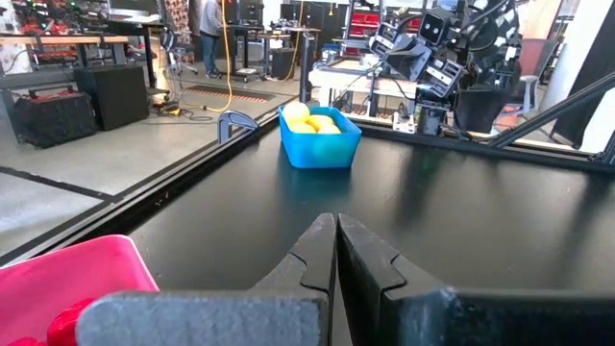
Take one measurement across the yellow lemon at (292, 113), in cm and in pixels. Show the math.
Actual span ≈ 5.1 cm
Endpoints: (283, 115), (308, 110)
Span in the image = √((308 - 283)² + (115 - 110)²) = 25 px
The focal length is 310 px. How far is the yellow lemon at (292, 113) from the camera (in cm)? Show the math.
Distance from the camera = focal length × actual span / span in the image = 310 × 5.1 / 25 = 63.2 cm
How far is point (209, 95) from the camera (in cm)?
413.0
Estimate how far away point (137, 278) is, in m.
0.217
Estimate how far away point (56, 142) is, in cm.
252.1
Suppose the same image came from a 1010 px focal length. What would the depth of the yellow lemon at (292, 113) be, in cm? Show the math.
Distance from the camera = focal length × actual span / span in the image = 1010 × 5.1 / 25 = 206.0 cm
